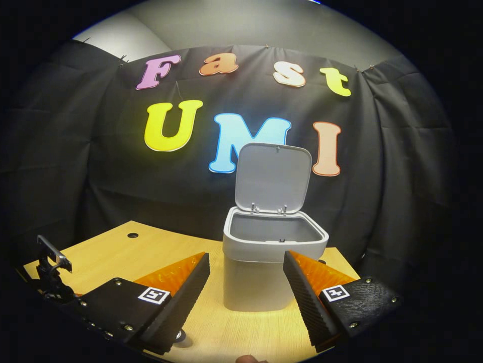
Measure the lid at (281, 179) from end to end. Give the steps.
Actual size ≈ 19.6 cm
Opposite edges: (236, 175), (308, 182)
Size in pixels = √((308 − 236)² + (182 − 175)²) = 72 px
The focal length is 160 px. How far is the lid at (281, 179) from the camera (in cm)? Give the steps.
Distance from the camera = focal length × actual size / size in pixels = 160 × 19.6 / 72 = 43.6 cm
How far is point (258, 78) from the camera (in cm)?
63.6
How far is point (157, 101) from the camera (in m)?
0.626
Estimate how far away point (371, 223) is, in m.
0.709
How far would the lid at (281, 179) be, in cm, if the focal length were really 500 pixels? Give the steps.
Distance from the camera = focal length × actual size / size in pixels = 500 × 19.6 / 72 = 136.1 cm
